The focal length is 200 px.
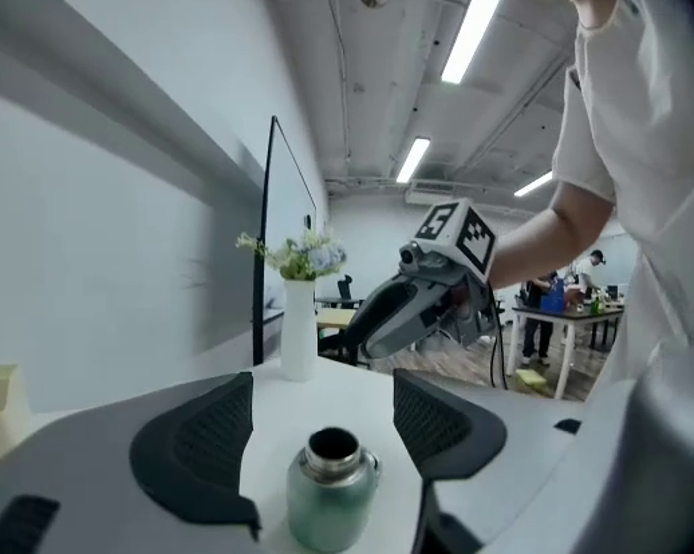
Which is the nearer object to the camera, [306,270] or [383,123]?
[306,270]

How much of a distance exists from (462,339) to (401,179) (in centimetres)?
420.4

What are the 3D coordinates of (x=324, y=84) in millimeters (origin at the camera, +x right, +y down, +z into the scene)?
(-206, -2406, 1914)

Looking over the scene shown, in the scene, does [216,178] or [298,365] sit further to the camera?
[216,178]

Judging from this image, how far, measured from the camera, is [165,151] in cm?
48.6

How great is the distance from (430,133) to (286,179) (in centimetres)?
344.8

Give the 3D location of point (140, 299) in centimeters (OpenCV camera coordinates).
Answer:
(-65.7, 7.9, 45.1)

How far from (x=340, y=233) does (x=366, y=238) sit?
686 millimetres

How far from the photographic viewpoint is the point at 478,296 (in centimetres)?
19.6

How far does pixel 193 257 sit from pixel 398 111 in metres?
3.423

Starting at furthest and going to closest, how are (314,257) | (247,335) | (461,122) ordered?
1. (461,122)
2. (247,335)
3. (314,257)

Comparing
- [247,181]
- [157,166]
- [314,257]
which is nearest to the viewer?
[314,257]

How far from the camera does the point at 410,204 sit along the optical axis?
5234 mm

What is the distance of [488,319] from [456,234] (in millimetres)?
117

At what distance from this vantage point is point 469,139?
3.117 metres

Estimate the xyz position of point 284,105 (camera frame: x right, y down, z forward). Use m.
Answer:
(-0.499, -1.495, 1.354)

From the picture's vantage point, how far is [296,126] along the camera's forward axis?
178.8 centimetres

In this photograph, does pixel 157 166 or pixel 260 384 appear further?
pixel 157 166

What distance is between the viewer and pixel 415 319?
7.09 inches

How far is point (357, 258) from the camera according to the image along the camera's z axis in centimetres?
519.9

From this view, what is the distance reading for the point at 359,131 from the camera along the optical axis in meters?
3.024

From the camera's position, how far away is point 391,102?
237.9 centimetres

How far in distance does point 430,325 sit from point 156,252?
0.819m
